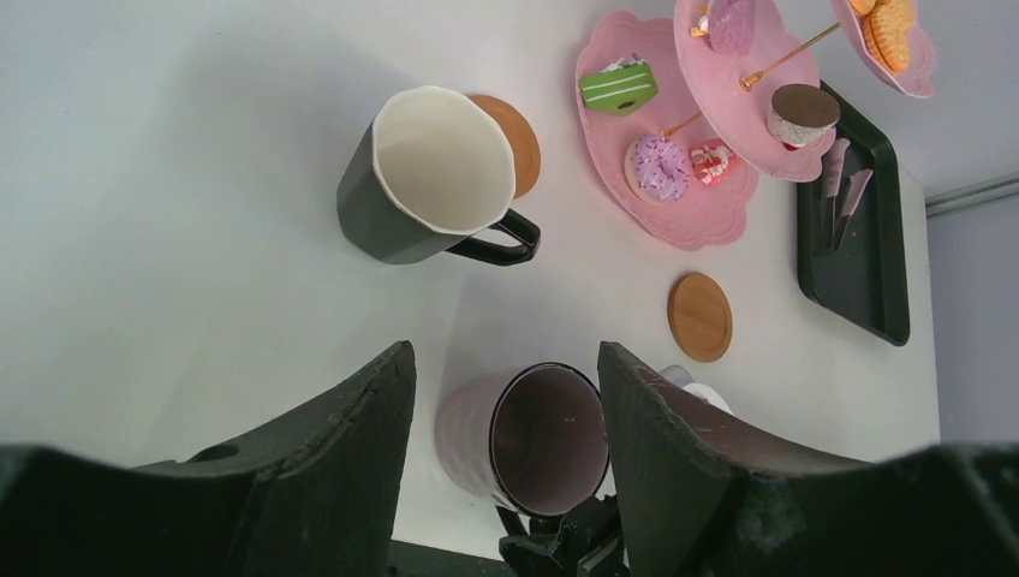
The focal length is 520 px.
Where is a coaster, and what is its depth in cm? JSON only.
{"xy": [698, 303], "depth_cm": 51.5}
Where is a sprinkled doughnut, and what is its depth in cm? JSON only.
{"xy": [656, 162], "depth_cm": 47.8}
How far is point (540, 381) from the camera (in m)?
0.326
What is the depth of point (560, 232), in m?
0.448
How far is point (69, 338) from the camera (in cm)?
26.4
